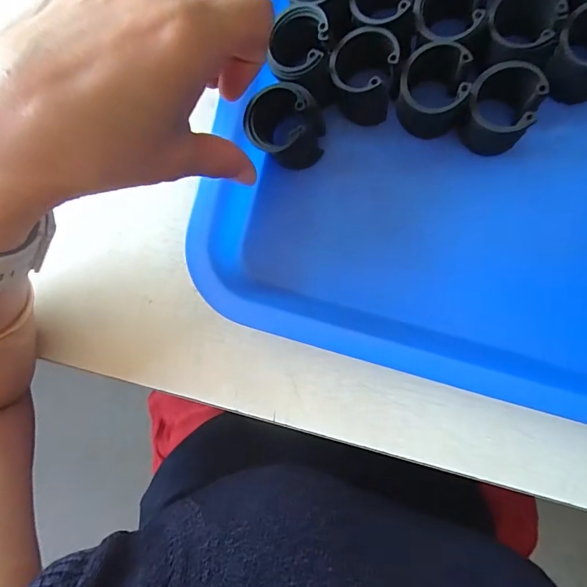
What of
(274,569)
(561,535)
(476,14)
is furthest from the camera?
(561,535)

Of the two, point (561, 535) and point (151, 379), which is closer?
point (151, 379)

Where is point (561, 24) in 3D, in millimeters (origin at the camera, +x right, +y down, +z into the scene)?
(134, -135, 211)

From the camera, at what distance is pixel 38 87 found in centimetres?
13.4

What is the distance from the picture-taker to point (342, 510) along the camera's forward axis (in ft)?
0.71

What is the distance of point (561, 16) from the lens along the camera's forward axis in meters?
0.21

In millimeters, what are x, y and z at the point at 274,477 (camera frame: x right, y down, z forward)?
(-10, 104, 237)

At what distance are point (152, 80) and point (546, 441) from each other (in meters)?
0.28

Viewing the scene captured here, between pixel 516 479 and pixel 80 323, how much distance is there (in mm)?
288

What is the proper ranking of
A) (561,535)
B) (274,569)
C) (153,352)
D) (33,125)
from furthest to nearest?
(561,535)
(153,352)
(274,569)
(33,125)

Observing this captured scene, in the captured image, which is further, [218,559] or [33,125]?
[218,559]

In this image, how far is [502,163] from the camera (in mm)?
243

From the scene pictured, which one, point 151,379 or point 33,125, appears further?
point 151,379

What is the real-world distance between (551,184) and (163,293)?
24.2cm

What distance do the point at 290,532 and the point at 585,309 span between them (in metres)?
0.20

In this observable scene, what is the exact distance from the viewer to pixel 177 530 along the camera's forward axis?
0.675 ft

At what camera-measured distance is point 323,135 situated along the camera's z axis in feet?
0.83

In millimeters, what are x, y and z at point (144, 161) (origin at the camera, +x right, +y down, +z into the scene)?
(-60, -53, 168)

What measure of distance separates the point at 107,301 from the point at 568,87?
0.30 metres

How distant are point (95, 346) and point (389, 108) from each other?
0.24 m

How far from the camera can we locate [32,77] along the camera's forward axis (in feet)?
0.44

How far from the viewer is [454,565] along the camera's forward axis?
8.21 inches

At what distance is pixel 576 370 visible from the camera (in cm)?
22.7
